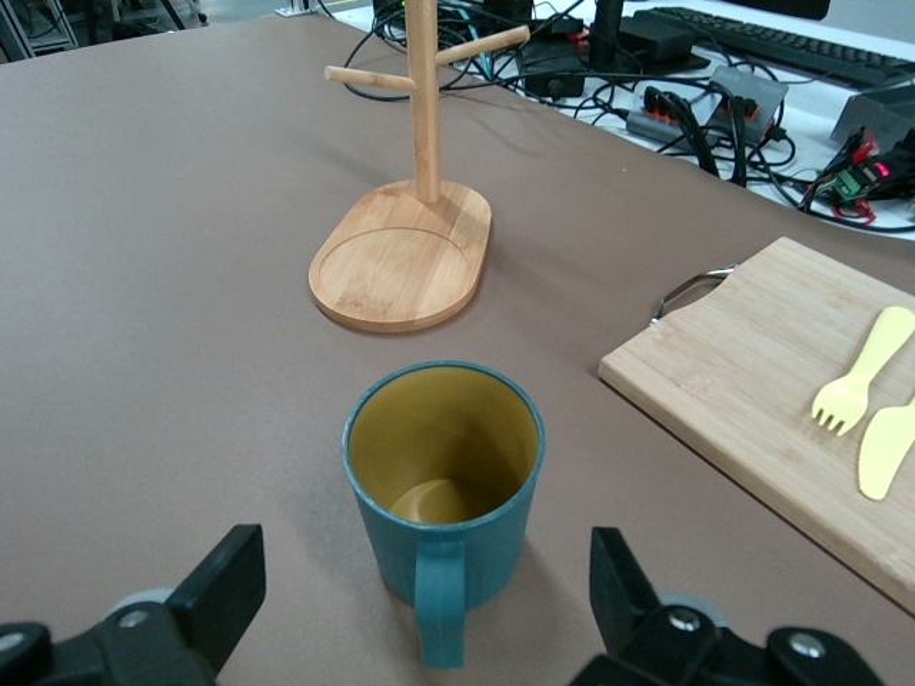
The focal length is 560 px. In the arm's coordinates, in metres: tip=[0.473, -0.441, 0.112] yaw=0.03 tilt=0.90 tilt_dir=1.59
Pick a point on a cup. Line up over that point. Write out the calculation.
Cup: at (445, 479)
Where the gripper would land: (432, 617)
Error right in the image ≈ 0.001 m
Error up in the image ≈ 0.104 m
Image right, in the arm's axes = (cos(yaw), sin(yaw)) = (cos(0.03), sin(0.03)) = (1.000, 0.030)
Image up, in the arm's axes = (-sin(yaw), cos(yaw)) = (-0.030, 1.000)
Move = error right * image right + error up * image up = 0.001 * (1.000, 0.030) + 0.104 * (-0.030, 1.000) = (-0.002, 0.104) m
New position = tip + move = (0.473, -0.441) + (-0.002, 0.104) = (0.471, -0.337) m
Length of the move = sqrt((-0.002)^2 + 0.104^2) = 0.104 m
Lined up already (within 0.02 m)? 0.104 >= 0.02, so no
